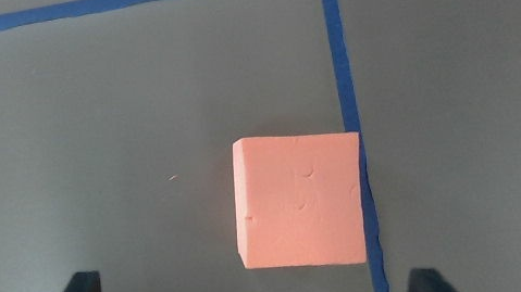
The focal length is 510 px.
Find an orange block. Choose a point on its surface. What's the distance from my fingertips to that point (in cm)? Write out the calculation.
Where the fingertips would meet: pixel (253, 286), depth ~ 15.9 cm
Orange block: pixel (298, 203), depth ~ 24.2 cm
Ahead = object depth - fingertip depth = 24.2 - 15.9 = 8.3 cm
Right of the fingertips ~ 2.8 cm
Down from the fingertips ~ -1.9 cm
Total distance = sqrt(ahead**2 + right**2 + down**2) = sqrt(8.3**2 + 2.8**2 + (-1.9)**2) = 9.0 cm
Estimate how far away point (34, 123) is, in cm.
30.1
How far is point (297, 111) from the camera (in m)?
0.30
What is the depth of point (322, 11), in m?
0.30
